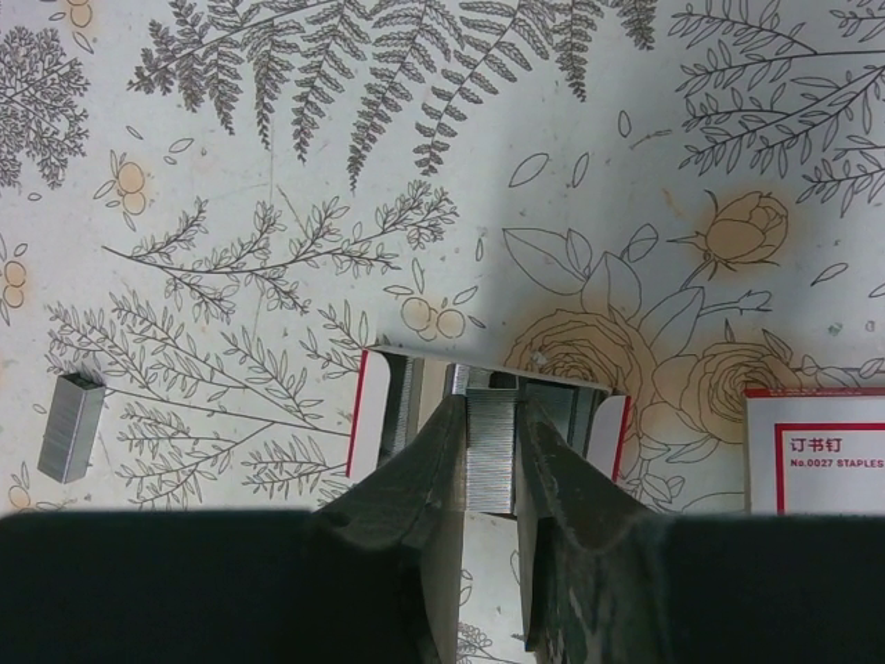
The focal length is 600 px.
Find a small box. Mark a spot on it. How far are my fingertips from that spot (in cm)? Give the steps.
Where the fingertips would meet: pixel (491, 412), depth ≈ 14.9 cm
Small box: pixel (76, 407), depth ≈ 19.5 cm
Ahead = object depth - fingertip depth = 19.5 - 14.9 = 4.6 cm
Right of the fingertips ≈ -13.7 cm
Down from the fingertips ≈ 0.4 cm
Total distance = sqrt(ahead^2 + right^2 + down^2) = sqrt(4.6^2 + (-13.7)^2 + 0.4^2) = 14.5 cm
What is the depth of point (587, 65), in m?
0.148
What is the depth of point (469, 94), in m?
0.157
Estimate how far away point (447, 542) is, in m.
0.080
